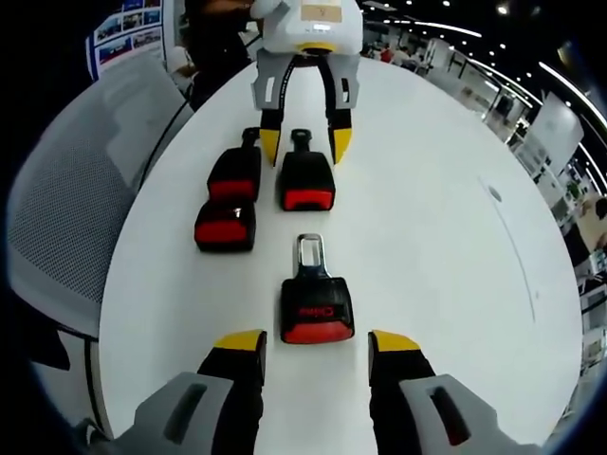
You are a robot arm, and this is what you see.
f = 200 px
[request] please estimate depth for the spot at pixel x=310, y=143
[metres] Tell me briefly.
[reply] The depth is 0.266 m.
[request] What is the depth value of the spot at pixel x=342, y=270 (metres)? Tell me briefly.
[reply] Roughly 0.172 m from the viewpoint.
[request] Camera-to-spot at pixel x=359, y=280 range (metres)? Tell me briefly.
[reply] The depth is 0.169 m.
